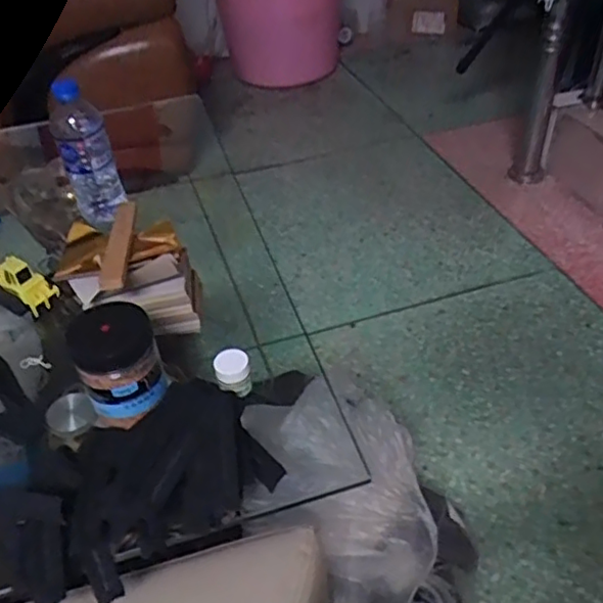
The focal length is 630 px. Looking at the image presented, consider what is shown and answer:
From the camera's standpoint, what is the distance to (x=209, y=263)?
61.70 inches

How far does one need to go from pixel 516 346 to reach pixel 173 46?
114.9 centimetres

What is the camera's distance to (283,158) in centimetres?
217.1

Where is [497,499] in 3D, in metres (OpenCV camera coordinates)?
(0.324, 0.327, 1.039)

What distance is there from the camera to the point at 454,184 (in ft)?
6.857

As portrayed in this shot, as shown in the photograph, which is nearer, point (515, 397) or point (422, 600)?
point (422, 600)

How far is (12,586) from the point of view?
1.606 ft

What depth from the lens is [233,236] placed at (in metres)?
1.730

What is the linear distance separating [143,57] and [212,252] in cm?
54.9

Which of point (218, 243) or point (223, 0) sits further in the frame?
point (223, 0)

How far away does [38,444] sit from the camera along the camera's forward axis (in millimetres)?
612

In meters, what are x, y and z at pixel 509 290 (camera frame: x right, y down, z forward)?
(0.500, -0.026, 1.512)

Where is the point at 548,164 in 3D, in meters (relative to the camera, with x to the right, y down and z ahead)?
(0.848, -0.472, 2.159)

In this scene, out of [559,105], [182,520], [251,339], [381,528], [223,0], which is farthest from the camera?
[223,0]

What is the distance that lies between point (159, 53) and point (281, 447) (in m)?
1.272

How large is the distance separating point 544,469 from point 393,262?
2.275ft

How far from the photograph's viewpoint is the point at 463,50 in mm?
2373

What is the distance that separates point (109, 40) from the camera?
1.595 m

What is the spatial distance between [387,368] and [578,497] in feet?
1.384

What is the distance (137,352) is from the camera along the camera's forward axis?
1.924 ft

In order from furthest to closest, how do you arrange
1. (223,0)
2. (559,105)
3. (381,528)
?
(223,0) > (559,105) > (381,528)

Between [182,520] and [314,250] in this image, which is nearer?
[182,520]

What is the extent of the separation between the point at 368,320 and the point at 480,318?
0.258 meters
